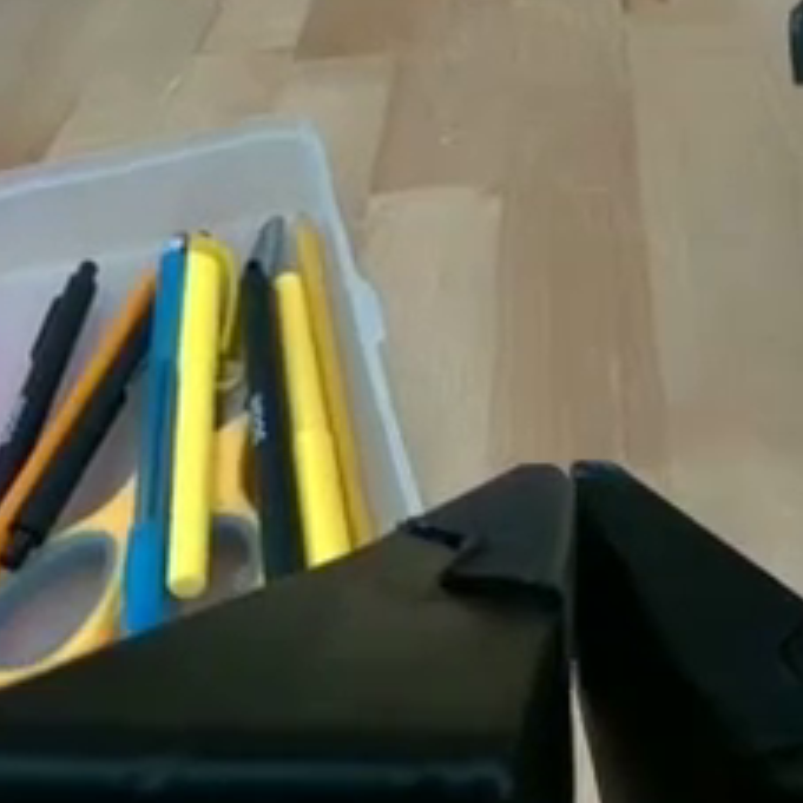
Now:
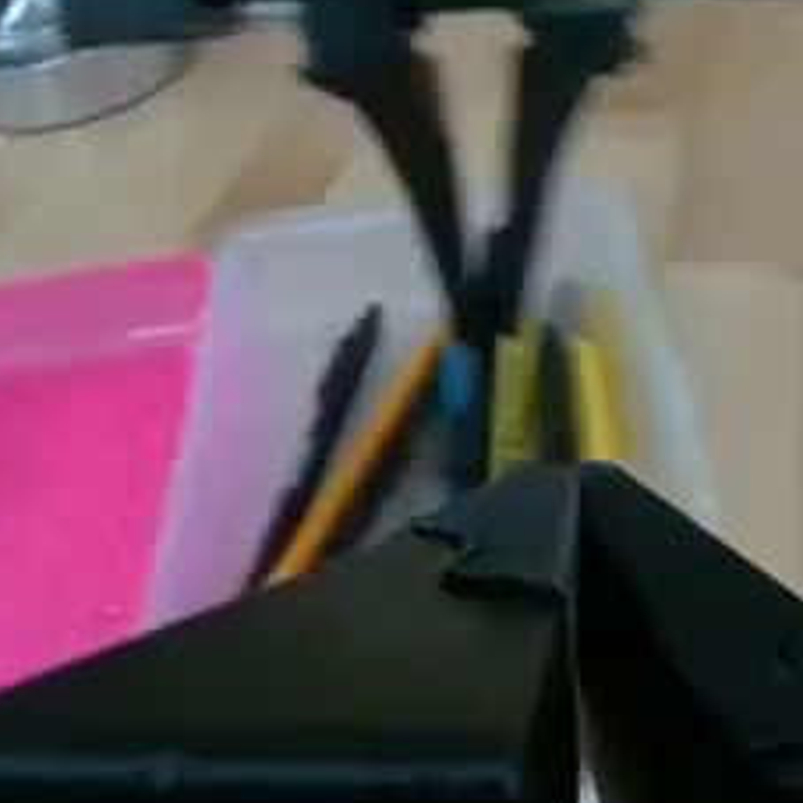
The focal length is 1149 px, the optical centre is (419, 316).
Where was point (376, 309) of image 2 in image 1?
[91, 267]
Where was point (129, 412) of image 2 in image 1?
out of view
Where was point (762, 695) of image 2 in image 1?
on the gripper
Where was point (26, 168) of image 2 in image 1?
out of view
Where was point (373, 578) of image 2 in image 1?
on the gripper
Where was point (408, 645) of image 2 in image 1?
on the gripper
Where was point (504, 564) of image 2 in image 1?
on the gripper
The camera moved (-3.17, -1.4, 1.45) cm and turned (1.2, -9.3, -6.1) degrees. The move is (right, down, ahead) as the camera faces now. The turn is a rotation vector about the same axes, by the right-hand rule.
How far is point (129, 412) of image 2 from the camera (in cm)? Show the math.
Same point in image 1: out of view, so can't triangulate
Estimated depth ≈ 37.4 cm
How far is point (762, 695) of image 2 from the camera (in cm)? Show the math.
Same point in image 1: it moves with the camera, so can't triangulate
Estimated depth ≈ 6.3 cm
